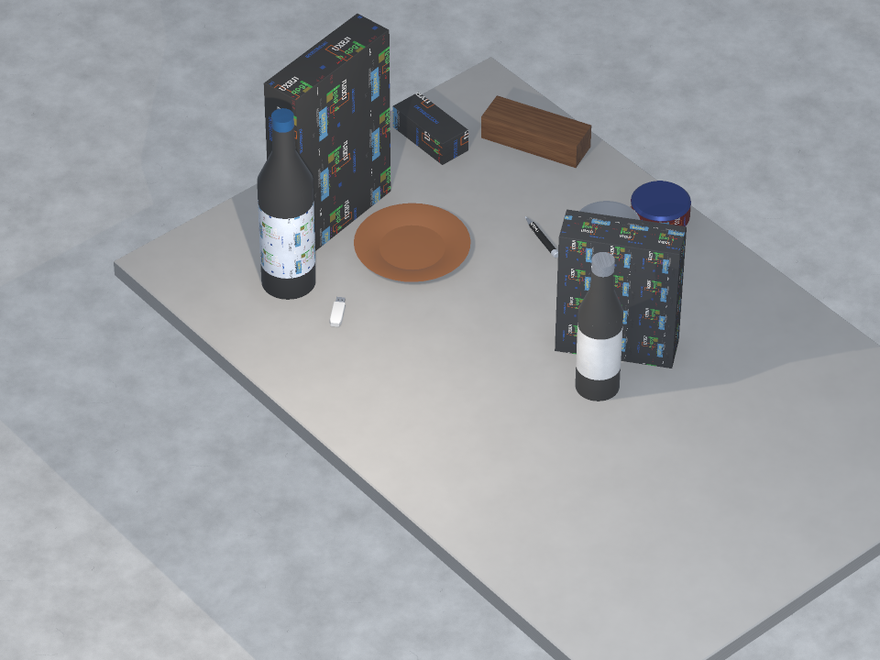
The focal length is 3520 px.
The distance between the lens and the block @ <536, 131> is five hundred six centimetres.
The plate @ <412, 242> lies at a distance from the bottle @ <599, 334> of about forty-two centimetres.
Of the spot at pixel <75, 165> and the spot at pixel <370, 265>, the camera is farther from the spot at pixel <75, 165>.
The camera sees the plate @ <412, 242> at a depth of four hundred ninety-five centimetres.
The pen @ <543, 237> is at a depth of four hundred ninety-five centimetres.
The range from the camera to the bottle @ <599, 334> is four hundred sixty-four centimetres.
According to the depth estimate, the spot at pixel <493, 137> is five hundred ten centimetres from the camera.
